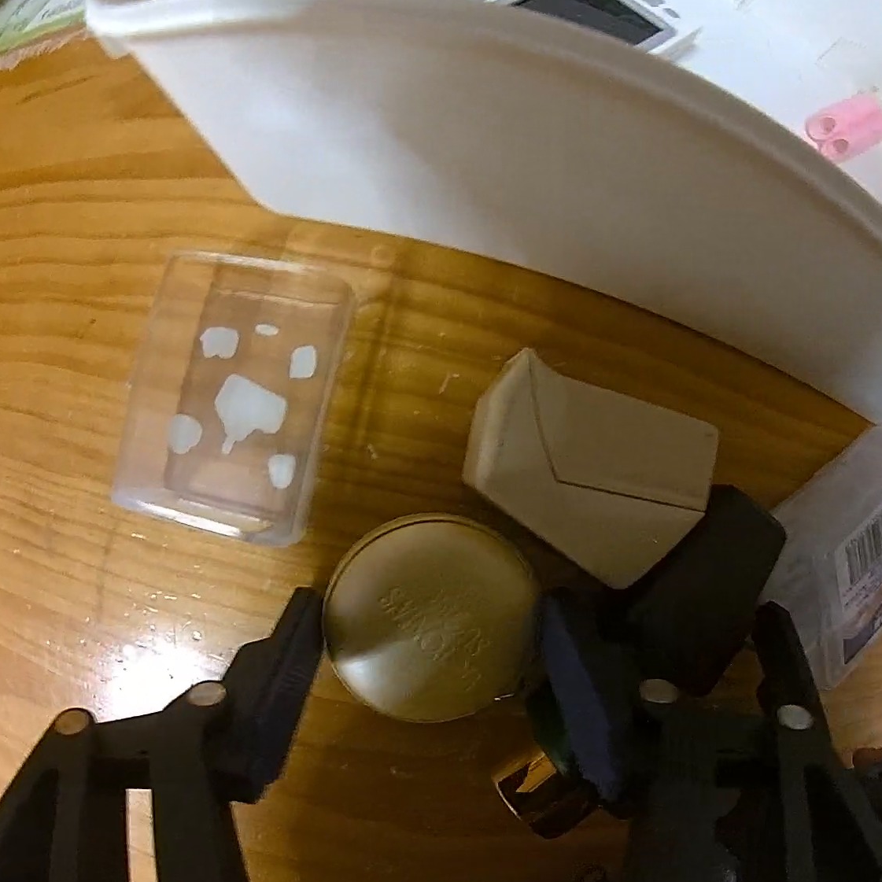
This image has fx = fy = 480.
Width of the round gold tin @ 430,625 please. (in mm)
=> 51 mm.
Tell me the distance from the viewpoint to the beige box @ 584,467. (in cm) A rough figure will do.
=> 10 cm.
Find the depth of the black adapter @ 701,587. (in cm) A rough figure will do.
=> 10 cm.
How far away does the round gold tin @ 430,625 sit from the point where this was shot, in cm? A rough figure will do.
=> 11 cm.
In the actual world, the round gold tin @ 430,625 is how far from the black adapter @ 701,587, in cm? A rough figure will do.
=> 7 cm.
